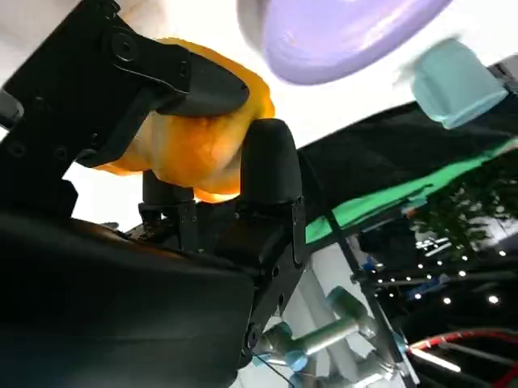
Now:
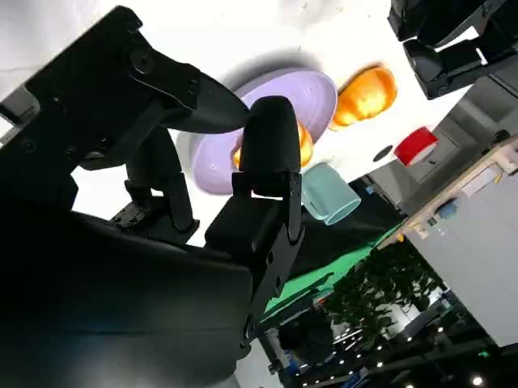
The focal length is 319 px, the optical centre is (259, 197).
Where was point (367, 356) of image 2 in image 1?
[450, 265]
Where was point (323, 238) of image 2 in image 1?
[423, 146]
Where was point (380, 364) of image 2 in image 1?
[462, 273]
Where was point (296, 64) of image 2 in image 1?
out of view
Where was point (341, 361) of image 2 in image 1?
[421, 266]
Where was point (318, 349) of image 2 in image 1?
[398, 255]
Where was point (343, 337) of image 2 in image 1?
[426, 243]
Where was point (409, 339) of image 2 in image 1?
[501, 253]
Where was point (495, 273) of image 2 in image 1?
out of view
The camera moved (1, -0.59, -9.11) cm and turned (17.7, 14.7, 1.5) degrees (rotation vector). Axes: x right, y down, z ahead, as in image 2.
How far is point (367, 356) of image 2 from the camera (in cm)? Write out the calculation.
In image 1: (450, 265)
Lens distortion: small
Without the rotation = (450, 265) rotated by (-17.7, -14.7, -1.5) degrees = (369, 360)
Shift in y = 360 - 356 = 4 px, too small to triangulate
Depth ≈ 473.3 cm
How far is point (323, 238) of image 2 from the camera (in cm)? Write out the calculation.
In image 1: (423, 146)
Lens distortion: small
Without the rotation = (423, 146) rotated by (-17.7, -14.7, -1.5) degrees = (329, 243)
Shift in x = 329 - 323 = 6 px, too small to triangulate
Depth ≈ 111.4 cm
